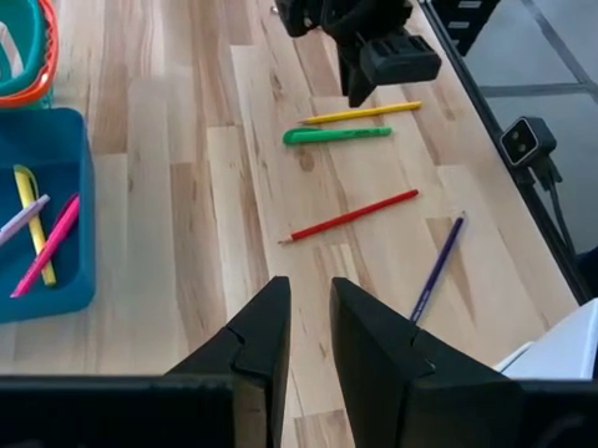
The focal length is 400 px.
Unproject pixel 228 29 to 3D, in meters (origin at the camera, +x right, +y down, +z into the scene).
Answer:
(-0.100, -0.276, 0.567)

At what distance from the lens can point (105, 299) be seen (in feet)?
1.176

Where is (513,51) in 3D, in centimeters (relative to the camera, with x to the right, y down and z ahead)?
(114.4, -92.0, 220.1)

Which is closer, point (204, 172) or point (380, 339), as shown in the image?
point (380, 339)

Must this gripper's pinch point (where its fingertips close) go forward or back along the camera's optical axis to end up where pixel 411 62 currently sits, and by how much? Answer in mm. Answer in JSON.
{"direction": "forward", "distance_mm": 206}

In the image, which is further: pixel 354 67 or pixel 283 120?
pixel 283 120

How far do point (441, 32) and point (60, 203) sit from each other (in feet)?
1.936

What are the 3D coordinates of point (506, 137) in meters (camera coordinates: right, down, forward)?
(0.260, -0.109, 0.518)

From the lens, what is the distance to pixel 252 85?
0.520 m

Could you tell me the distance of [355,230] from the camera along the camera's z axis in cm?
43.9

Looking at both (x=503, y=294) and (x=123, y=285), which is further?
(x=503, y=294)

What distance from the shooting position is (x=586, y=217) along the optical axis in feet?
5.633

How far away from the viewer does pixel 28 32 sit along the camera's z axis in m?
0.419

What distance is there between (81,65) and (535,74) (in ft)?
7.535

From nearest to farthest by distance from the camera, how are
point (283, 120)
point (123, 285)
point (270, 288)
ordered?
1. point (270, 288)
2. point (123, 285)
3. point (283, 120)

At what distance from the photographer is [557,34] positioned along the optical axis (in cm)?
235.3

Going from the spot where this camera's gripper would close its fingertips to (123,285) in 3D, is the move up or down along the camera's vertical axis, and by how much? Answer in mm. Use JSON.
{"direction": "down", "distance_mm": 37}

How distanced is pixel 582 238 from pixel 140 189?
179.7 cm

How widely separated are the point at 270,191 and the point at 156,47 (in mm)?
265

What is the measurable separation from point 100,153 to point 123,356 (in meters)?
0.224

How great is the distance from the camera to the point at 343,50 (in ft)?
1.140

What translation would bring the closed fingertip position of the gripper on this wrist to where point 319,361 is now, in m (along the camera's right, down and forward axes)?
(0.014, 0.105, 0.258)

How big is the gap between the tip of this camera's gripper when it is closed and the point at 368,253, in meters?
0.327

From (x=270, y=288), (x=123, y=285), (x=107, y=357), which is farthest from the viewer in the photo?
(x=123, y=285)

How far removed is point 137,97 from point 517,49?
2349 mm

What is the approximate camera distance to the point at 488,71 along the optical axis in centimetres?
209.3

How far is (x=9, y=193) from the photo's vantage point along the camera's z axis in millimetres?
389
